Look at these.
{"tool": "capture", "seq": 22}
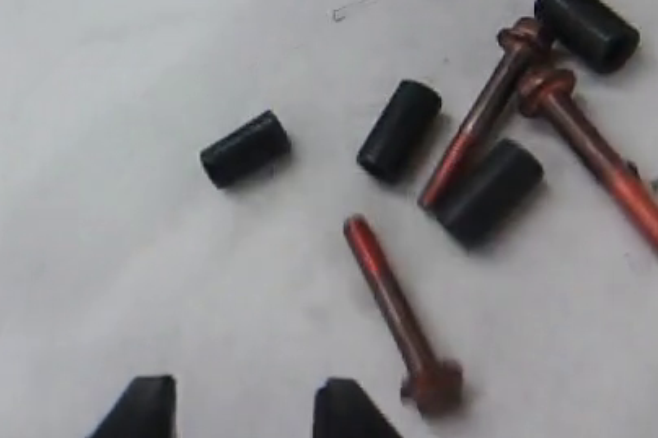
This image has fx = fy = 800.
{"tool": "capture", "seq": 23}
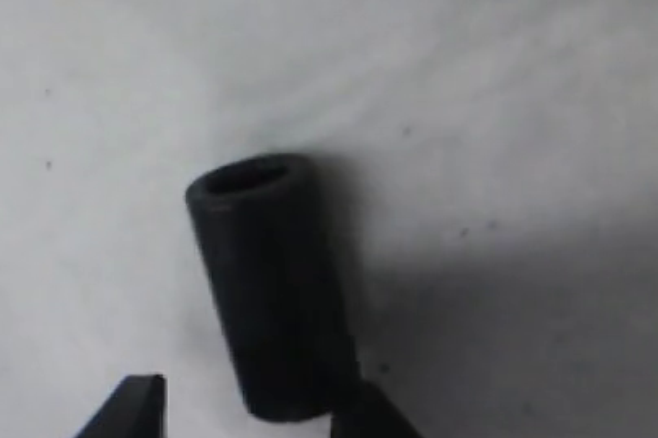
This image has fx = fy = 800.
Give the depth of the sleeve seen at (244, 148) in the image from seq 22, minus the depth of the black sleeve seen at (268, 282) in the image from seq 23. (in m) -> 0.210 metres
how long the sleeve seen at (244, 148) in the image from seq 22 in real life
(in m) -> 0.035 metres
